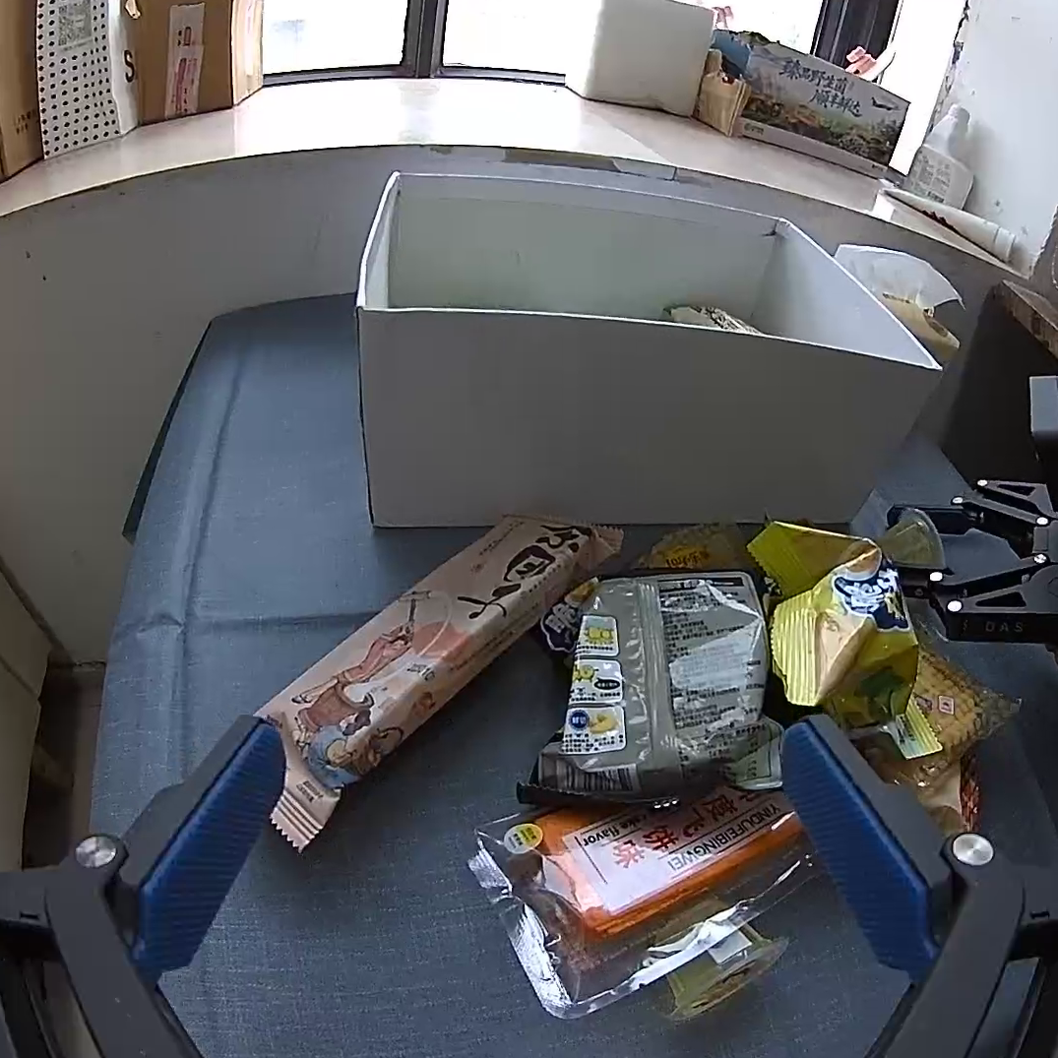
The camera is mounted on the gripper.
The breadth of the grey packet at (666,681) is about 7.0 cm.
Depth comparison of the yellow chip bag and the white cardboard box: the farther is the white cardboard box.
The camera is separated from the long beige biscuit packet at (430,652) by 21.2 cm.
